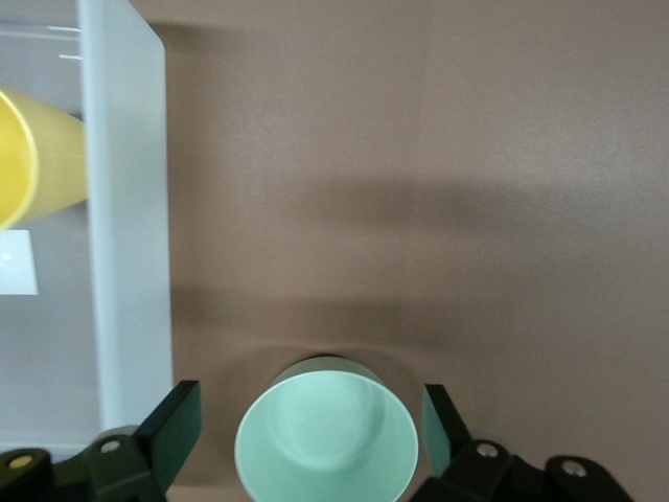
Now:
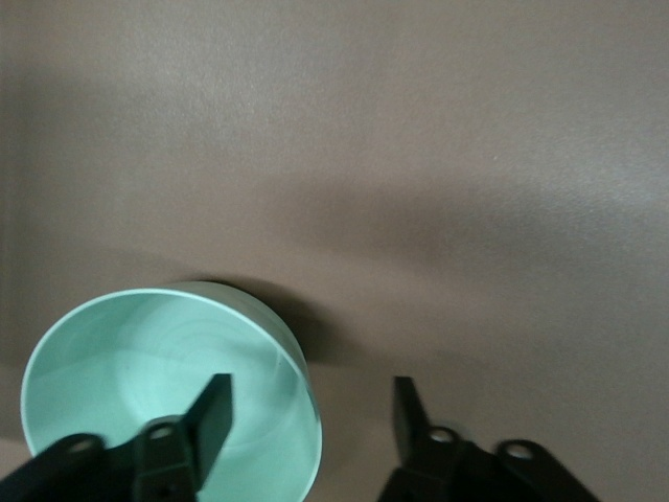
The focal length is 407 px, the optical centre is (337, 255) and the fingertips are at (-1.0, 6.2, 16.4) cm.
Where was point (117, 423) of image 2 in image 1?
[277, 463]
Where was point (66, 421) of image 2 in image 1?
[255, 470]
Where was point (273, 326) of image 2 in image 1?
[363, 371]
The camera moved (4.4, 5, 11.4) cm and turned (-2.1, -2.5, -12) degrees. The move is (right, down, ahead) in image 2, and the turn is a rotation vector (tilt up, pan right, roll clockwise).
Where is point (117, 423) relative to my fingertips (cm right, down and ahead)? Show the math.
Match in image 1: (277, 463)
Lens distortion: small
Without the rotation = (277, 463) rotated by (2.1, 2.5, 12) degrees = (257, 428)
Shift in x = 257 - 117 = 140 px
Pixels from centre = 257 - 337 = -80 px
Depth = (focal length · move right - pixels from centre · move ahead) / shift = (407 · 4.4 - (-80) · 11.4) / 140 = (1790.8 - (-912)) / 140 = 2702.8 / 140 = 19.3 cm
Right of the camera ≈ -10.6 cm
Down from the camera ≈ 8.0 cm
Offset = (right, down, depth) - fingertips = (-10.6, 8.0, 19.3) - (-1.0, 6.2, 16.4) = (-9.6, 1.8, 2.9) cm
Is that point where the fingertips would close? no
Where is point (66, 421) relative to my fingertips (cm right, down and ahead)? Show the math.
Match in image 1: (255, 470)
Lens distortion: small
Without the rotation = (255, 470) rotated by (2.1, 2.5, 12) degrees = (234, 430)
Shift in x = 234 - 66 = 168 px
Pixels from centre = 234 - 337 = -103 px
Depth = (focal length · move right - pixels from centre · move ahead) / shift = (407 · 4.4 - (-103) · 11.4) / 168 = (1790.8 - (-1174.2)) / 168 = 2965 / 168 = 17.6 cm
Right of the camera ≈ -11.9 cm
Down from the camera ≈ 7.3 cm
Offset = (right, down, depth) - fingertips = (-11.9, 7.3, 17.6) - (-1.0, 6.2, 16.4) = (-10.9, 1.1, 1.2) cm
Is that point where the fingertips would close? no
